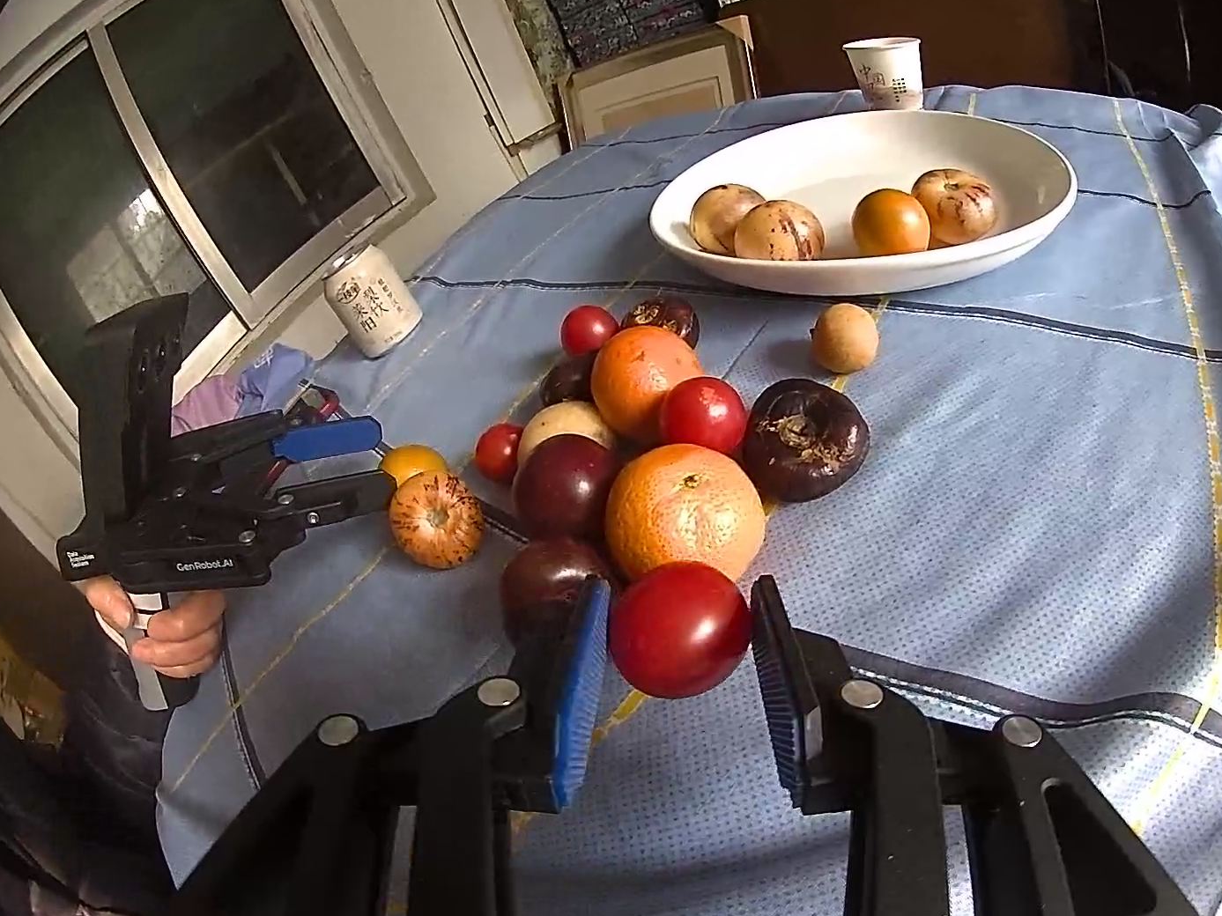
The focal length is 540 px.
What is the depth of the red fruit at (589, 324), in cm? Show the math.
Actual span ≈ 2.8 cm
Opposite edges: (563, 349), (605, 310)
Span in the image = √((605 - 563)² + (349 - 310)²) = 57 px
Distance from the camera = focal length · actual span / span in the image = 540 · 2.8 / 57 = 26.5 cm
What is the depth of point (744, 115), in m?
0.549
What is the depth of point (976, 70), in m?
0.845
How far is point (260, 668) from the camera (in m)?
0.198
